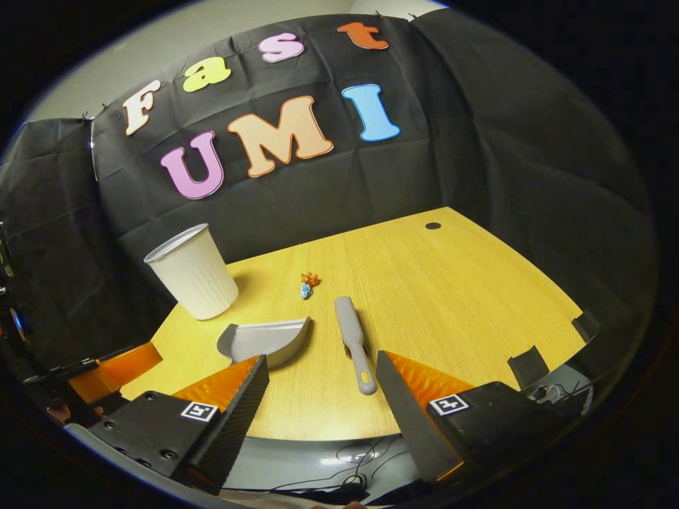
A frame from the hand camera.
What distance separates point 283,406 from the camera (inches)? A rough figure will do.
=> Estimated at 12 in.
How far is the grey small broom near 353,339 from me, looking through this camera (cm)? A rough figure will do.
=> About 33 cm.
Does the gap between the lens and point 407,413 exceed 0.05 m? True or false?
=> True
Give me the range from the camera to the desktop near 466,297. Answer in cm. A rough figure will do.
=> About 45 cm from the camera.
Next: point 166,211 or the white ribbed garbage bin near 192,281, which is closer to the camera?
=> It's the white ribbed garbage bin near 192,281.
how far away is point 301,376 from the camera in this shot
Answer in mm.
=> That's 364 mm.
